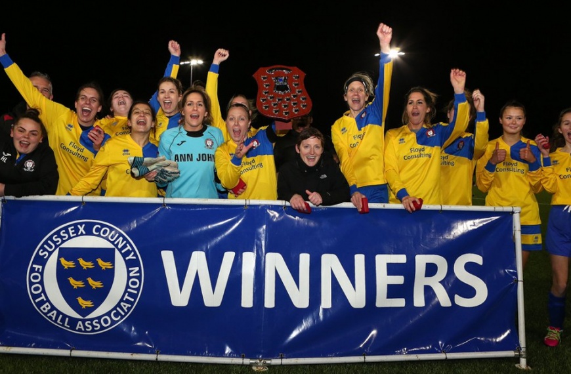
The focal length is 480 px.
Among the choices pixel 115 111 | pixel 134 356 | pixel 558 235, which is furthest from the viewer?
pixel 115 111

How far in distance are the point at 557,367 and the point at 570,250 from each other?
3.65 ft

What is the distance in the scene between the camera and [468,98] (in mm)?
5141

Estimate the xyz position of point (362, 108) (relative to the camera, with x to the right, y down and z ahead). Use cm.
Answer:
(79, -80, 489)

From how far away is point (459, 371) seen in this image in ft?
12.2

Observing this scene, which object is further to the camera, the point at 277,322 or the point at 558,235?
the point at 558,235

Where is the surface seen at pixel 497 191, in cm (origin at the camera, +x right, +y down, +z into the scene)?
(217, 5, 490)

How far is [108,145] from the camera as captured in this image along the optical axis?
4.37 m

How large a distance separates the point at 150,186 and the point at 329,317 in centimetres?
205

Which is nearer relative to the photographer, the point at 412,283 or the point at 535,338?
the point at 412,283

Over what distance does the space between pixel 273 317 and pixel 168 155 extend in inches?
70.3

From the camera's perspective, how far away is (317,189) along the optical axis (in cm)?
402

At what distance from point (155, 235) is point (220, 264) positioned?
55 cm

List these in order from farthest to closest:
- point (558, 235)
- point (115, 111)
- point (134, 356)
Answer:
point (115, 111)
point (558, 235)
point (134, 356)

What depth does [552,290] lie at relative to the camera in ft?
14.7

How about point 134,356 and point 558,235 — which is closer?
point 134,356

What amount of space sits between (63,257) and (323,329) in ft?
6.81

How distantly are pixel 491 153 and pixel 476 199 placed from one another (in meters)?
18.4

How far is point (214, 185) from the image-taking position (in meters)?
4.43

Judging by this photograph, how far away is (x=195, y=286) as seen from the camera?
3.64m

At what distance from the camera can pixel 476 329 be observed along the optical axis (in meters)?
3.85

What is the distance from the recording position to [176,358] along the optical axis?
360cm

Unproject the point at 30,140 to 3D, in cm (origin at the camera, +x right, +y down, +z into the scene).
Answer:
(-227, -42, 425)
